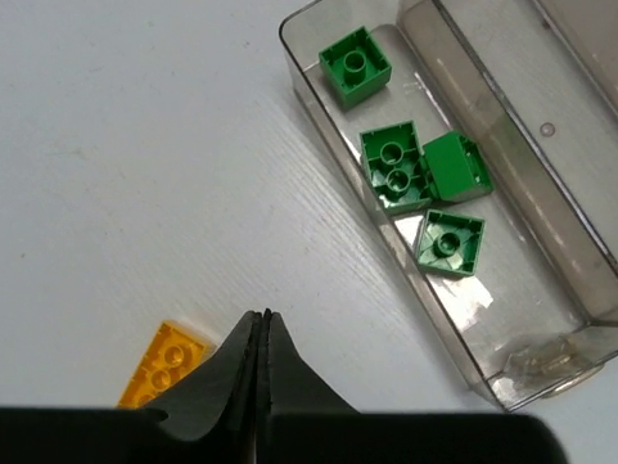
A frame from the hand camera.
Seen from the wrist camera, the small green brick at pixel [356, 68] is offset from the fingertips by 4.9 centimeters to the right.
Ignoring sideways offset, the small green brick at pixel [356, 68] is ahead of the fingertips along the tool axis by 20.9 centimeters.
